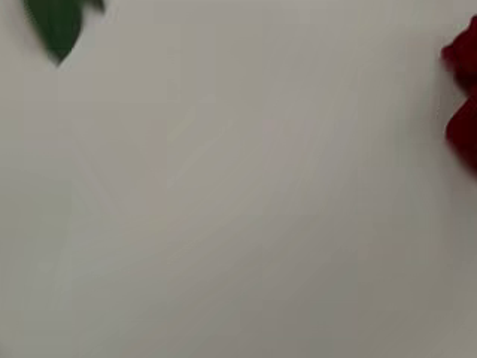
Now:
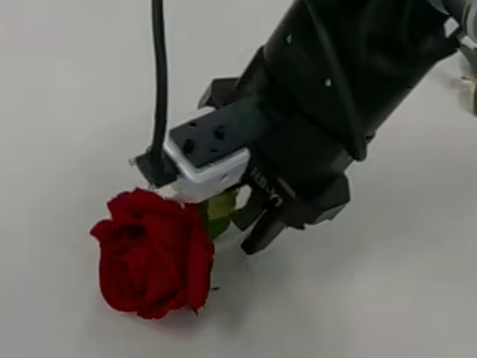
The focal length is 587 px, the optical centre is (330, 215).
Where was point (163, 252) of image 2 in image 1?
out of view
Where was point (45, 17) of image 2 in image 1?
out of view
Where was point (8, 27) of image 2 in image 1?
out of view
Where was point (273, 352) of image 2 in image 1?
out of view
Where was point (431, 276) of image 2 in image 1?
out of view
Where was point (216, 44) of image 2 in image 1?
out of view
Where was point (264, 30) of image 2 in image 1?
out of view
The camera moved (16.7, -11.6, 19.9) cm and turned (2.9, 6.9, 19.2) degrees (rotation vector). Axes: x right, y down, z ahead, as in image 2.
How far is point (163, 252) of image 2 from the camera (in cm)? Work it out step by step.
Same point in image 1: out of view, so can't triangulate
Depth by eye ~ 33.6 cm
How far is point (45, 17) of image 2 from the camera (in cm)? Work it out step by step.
Same point in image 1: out of view, so can't triangulate
Depth by eye ~ 51.3 cm
